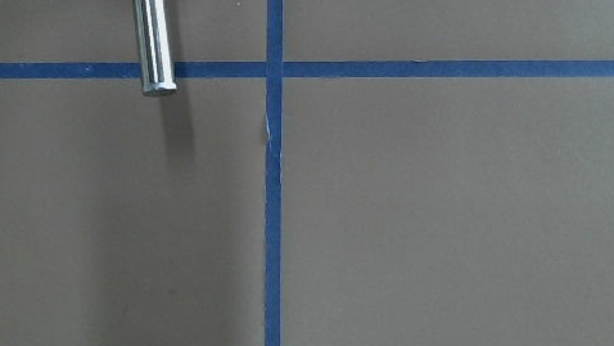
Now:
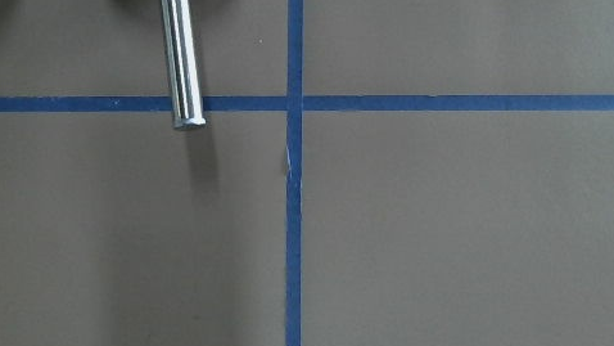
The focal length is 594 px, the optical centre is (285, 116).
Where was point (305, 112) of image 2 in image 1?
[285, 79]
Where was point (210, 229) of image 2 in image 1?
[186, 201]
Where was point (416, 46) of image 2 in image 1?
[403, 9]
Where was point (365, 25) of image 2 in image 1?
out of view
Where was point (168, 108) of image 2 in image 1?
[139, 73]
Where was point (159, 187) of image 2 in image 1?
[133, 157]
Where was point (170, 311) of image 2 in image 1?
[144, 286]
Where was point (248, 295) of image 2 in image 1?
[226, 269]
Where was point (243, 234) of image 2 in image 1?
[220, 206]
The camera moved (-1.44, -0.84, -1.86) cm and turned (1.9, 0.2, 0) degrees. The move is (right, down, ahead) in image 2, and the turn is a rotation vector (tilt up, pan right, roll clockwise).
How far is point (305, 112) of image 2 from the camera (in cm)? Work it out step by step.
Match in image 1: (285, 79)
Lens distortion: small
Corrected for the turn = (285, 79) rotated by (-1.9, -0.2, 0) degrees = (283, 99)
Disparity in x = 283 - 305 = -22 px
Pixels from centre = 283 - 285 = -2 px
Depth = (focal length * move right - pixels from centre * move ahead) / disparity = (594 * (-1.44) - (-2) * (-1.86)) / (-22) = (-855.36 - 3.72) / (-22) = -859.08 / (-22) = 39.0 cm
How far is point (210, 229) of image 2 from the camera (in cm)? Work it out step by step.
Match in image 1: (186, 201)
Lens distortion: small
Corrected for the turn = (186, 201) rotated by (-1.9, -0.2, 0) degrees = (183, 221)
Disparity in x = 183 - 210 = -27 px
Pixels from centre = 183 - 285 = -102 px
Depth = (focal length * move right - pixels from centre * move ahead) / disparity = (594 * (-1.44) - (-102) * (-1.86)) / (-27) = (-855.36 - 189.72) / (-27) = -1045.08 / (-27) = 38.7 cm
